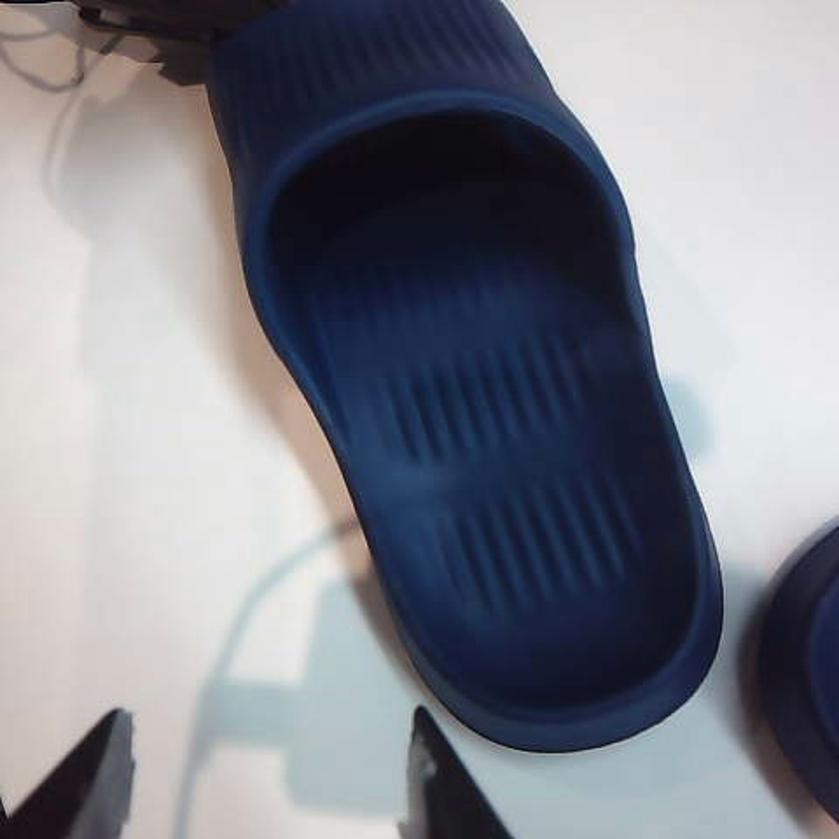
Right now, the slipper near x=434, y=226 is 183 millimeters from the gripper tips.
